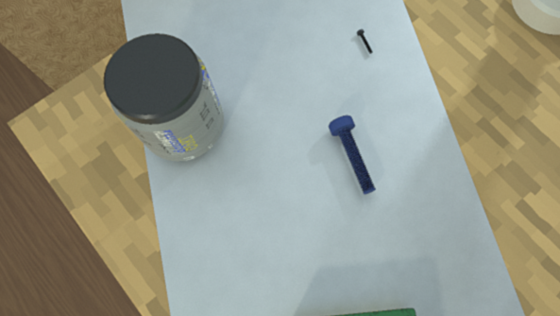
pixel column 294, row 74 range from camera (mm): 466
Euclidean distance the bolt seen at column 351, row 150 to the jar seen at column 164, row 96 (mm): 162
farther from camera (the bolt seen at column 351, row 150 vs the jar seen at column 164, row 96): bolt
